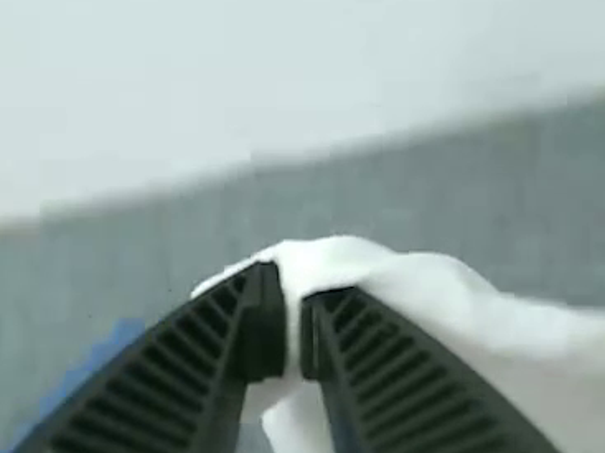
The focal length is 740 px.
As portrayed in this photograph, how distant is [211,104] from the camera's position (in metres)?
0.55

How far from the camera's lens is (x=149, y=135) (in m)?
0.56

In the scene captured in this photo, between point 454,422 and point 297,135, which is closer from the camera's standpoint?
point 454,422

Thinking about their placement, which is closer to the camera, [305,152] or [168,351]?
[168,351]

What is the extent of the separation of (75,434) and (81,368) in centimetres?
41.8

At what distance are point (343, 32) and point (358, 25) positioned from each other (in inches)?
0.44

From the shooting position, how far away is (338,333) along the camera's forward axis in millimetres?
117

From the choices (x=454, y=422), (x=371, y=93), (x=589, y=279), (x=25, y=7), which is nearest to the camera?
(x=454, y=422)

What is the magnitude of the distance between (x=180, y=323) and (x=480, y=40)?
0.45 metres

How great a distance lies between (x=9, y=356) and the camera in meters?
0.51

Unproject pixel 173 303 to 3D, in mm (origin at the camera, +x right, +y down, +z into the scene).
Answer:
(-86, 51, 506)

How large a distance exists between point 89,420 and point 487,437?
48mm

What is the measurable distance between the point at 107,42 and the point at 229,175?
13.8 centimetres

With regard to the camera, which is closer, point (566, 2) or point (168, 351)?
point (168, 351)

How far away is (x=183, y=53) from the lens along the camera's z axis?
0.52 m

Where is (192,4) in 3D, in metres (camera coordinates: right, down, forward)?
(-0.074, -0.148, 0.489)

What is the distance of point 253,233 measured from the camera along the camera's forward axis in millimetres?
534

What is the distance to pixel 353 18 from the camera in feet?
1.64

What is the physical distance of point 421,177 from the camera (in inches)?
20.87

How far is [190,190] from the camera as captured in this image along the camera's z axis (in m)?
0.58

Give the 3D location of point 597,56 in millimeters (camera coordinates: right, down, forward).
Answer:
(213, -122, 523)

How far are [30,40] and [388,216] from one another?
273mm

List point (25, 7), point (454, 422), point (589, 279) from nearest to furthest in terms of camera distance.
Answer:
point (454, 422) → point (589, 279) → point (25, 7)
